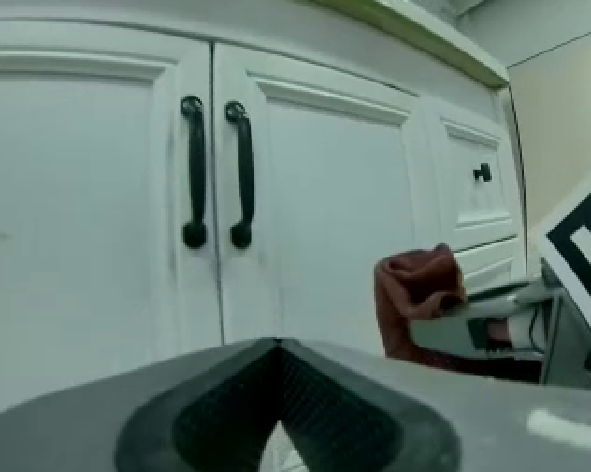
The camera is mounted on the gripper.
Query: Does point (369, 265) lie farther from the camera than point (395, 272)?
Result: yep
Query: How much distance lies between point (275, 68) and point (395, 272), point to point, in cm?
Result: Best guess: 21.5 cm.
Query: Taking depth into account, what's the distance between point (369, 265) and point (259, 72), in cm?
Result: Estimated: 22.5 cm.
